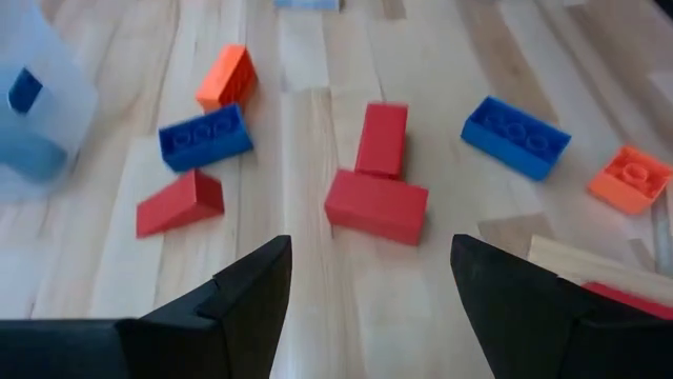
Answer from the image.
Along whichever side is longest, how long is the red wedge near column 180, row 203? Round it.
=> 0.07 metres
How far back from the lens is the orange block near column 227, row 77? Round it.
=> 0.27 metres
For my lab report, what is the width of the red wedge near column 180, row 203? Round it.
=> 0.03 metres
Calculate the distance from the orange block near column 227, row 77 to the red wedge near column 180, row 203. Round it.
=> 0.11 metres
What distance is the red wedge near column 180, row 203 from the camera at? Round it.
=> 0.23 metres
